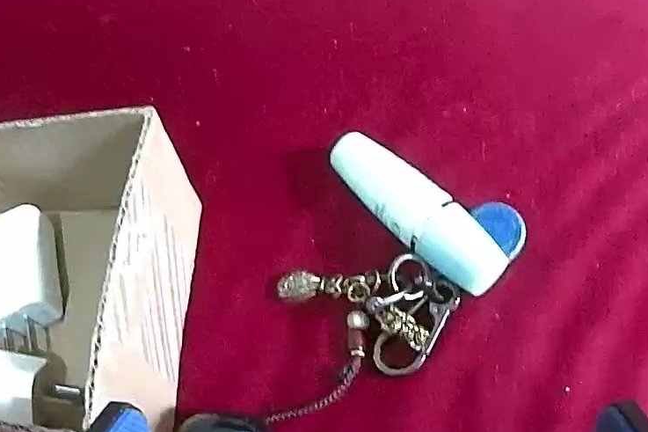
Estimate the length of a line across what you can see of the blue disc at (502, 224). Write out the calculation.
Actual span ≈ 2.4 cm
Edges: (485, 203), (521, 246)
Span in the image = √((521 - 485)² + (246 - 203)²) = 56 px
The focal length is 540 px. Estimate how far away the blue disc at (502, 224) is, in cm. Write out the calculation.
Distance = focal length × actual span / span in the image = 540 × 2.4 / 56 = 23.1 cm
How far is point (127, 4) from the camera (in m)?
0.304
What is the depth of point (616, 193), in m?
0.236
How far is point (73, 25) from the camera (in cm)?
29.8
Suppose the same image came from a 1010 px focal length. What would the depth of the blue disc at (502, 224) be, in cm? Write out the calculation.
Distance = focal length × actual span / span in the image = 1010 × 2.4 / 56 = 43.3 cm
